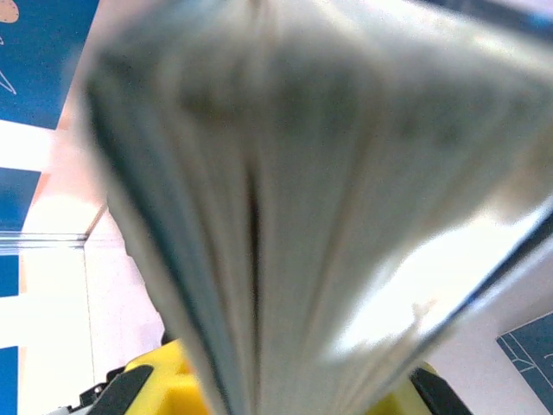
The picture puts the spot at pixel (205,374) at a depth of 2.4 inches.
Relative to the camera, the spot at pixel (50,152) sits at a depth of 23.2 inches.
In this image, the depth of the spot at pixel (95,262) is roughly 30.4 inches.
